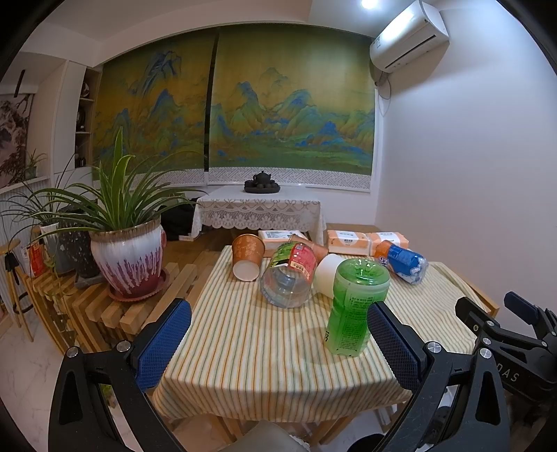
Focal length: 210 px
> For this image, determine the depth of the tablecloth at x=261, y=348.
~25.8 centimetres.
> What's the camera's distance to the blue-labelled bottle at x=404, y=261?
~41.1 centimetres.
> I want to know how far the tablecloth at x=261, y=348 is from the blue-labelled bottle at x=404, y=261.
~34.9 centimetres.
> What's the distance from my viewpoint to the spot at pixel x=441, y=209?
~100.9 centimetres.
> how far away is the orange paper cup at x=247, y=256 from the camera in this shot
~40.4 centimetres.
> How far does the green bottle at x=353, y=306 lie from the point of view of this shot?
~21.6 centimetres.
